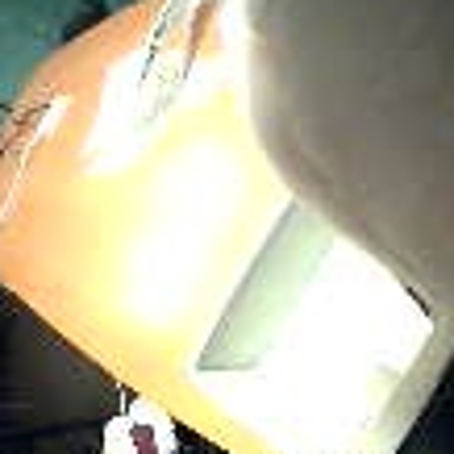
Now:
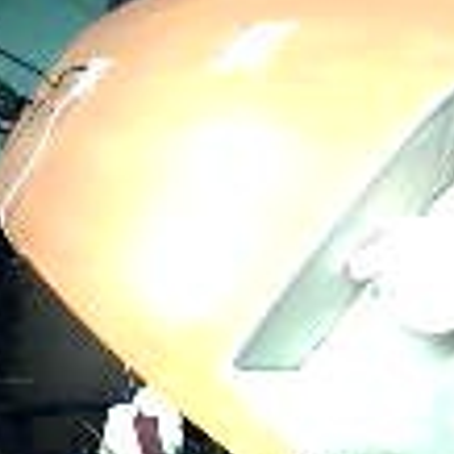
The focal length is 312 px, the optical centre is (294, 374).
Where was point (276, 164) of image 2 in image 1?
[223, 193]
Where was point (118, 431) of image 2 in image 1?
[117, 440]
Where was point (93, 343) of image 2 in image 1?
[82, 363]
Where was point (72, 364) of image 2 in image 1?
[65, 386]
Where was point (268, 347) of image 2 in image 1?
[221, 351]
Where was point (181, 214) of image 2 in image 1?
[148, 244]
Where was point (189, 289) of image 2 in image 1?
[163, 308]
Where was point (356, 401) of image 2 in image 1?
[303, 385]
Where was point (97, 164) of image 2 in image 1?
[70, 201]
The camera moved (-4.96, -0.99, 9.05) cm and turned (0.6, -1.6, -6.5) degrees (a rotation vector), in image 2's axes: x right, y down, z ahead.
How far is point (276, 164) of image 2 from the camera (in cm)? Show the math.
In image 1: (223, 193)
Lens distortion: too large to triangulate
Estimated depth ≈ 42.2 cm
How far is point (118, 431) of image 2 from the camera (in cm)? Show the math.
In image 1: (117, 440)
Lens distortion: too large to triangulate
Estimated depth ≈ 106.9 cm
